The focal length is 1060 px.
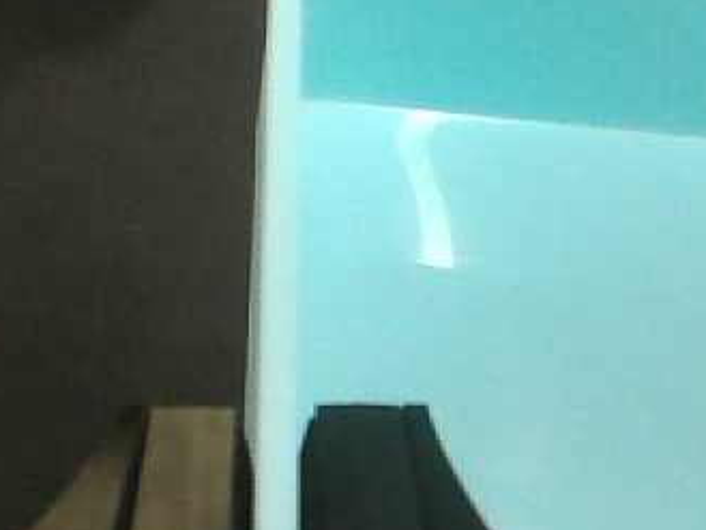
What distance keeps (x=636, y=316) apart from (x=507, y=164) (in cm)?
4.3

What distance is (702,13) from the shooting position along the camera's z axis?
222mm

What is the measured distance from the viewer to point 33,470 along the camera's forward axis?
0.402 meters

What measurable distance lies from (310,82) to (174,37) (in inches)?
11.98

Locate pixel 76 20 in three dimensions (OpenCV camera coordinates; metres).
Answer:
(-0.143, -0.127, 0.532)

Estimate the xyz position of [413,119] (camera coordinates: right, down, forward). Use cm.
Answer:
(1.4, -3.4, 25.0)

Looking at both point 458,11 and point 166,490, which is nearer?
point 166,490

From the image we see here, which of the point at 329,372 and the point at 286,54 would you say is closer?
the point at 286,54

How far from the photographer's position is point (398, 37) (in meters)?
0.229

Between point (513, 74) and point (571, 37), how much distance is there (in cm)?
1.5

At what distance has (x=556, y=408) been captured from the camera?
0.762 ft

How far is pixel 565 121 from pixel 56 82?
334 millimetres

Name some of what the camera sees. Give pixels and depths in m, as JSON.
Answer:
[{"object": "pale cyan blue bin", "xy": [623, 241], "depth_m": 0.241}]

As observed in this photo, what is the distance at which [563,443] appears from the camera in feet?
0.758

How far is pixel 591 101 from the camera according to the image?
243mm

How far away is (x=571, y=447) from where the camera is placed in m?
0.231

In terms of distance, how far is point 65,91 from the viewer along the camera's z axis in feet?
1.676

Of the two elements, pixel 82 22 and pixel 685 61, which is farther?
pixel 82 22
